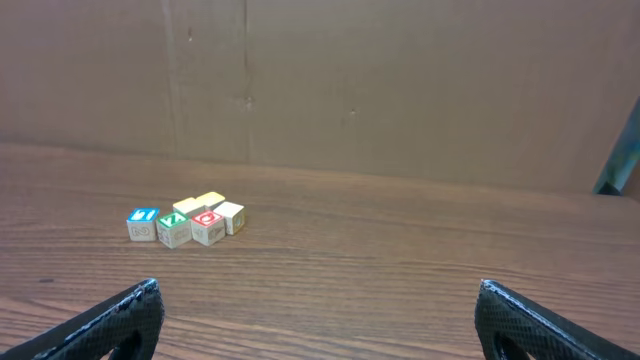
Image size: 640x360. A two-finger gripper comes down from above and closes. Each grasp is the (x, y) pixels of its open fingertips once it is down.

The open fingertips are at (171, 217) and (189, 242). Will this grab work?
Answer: Yes

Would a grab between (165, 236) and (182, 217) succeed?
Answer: No

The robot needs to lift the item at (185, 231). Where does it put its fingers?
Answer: [[198, 244], [251, 221]]

